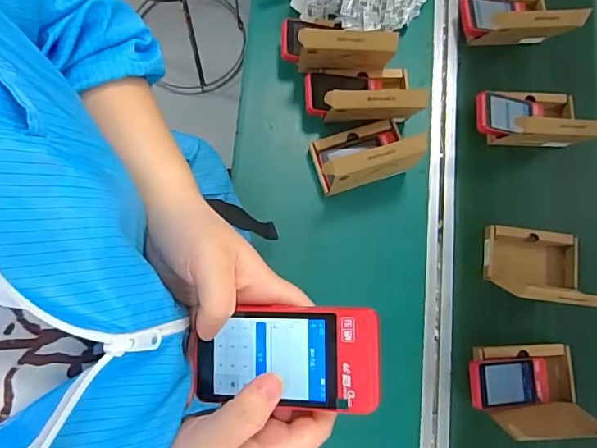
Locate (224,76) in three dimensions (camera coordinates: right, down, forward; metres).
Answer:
(-0.234, -0.465, 1.496)

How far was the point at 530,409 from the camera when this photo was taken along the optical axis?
26.36 inches

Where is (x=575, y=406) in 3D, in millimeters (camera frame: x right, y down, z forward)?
(400, 263, 687)

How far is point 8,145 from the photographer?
24.3cm

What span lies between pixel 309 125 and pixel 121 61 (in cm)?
41.2

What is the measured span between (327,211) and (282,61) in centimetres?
24.4

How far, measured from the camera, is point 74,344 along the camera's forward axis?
251 mm

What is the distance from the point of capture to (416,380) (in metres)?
0.713

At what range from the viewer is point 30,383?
0.236m

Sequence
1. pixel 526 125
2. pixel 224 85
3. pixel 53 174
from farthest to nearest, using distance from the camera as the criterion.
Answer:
pixel 224 85 → pixel 526 125 → pixel 53 174

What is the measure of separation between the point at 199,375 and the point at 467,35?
685 mm

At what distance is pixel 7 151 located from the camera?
0.243 m

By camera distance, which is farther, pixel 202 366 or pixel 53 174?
pixel 202 366

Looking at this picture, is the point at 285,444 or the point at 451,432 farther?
the point at 451,432

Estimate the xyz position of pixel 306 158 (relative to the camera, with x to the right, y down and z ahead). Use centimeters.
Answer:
(1.2, -9.9, 72.1)

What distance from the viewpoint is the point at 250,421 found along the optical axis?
0.265 metres

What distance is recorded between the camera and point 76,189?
0.268 m

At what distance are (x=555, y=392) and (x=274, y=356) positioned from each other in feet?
1.993

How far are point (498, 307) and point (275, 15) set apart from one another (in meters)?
0.573

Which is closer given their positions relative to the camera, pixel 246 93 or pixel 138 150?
pixel 138 150

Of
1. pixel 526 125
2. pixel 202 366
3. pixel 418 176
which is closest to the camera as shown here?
pixel 202 366

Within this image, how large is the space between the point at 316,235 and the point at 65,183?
0.458 meters

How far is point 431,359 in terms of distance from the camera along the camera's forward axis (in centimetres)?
70.1
